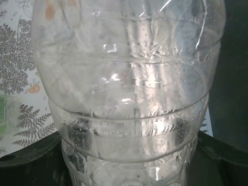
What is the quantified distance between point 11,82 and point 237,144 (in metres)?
0.410

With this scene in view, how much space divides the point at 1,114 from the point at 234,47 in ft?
1.402

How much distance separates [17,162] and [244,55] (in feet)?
1.420

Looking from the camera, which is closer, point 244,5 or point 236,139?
point 236,139

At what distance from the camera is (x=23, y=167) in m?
0.064

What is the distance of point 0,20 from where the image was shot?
1.160ft

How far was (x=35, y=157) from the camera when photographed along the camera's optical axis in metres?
0.077

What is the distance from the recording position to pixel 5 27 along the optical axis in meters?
0.353

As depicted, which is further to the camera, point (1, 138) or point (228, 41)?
point (228, 41)

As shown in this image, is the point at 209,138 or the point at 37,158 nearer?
the point at 37,158

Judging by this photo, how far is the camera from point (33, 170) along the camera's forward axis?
6.9 cm

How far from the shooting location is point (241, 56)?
0.392 meters

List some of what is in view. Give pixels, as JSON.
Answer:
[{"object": "plain clear bottle", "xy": [129, 98]}]

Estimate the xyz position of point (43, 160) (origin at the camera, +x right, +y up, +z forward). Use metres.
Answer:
(-0.030, -0.025, 0.077)

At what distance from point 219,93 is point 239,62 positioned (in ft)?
0.254

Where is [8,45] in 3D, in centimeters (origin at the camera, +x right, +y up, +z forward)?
(-19.4, 8.1, 35.0)

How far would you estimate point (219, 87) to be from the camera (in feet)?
1.247

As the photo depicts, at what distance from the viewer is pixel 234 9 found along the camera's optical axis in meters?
0.402
